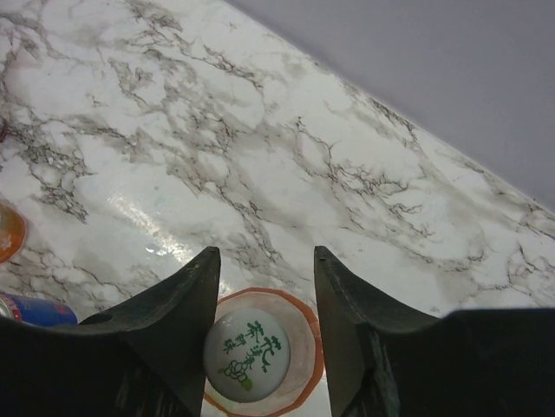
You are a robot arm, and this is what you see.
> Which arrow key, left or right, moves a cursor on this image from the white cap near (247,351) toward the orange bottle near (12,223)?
left
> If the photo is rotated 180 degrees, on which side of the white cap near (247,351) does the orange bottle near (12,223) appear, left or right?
right
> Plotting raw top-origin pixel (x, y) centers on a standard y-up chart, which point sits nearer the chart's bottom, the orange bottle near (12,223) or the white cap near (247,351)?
the orange bottle
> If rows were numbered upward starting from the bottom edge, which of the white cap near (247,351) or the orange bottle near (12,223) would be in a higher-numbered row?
the orange bottle
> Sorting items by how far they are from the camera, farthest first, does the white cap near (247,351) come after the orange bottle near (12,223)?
yes
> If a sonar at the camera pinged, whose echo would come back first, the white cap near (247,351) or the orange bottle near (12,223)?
the white cap
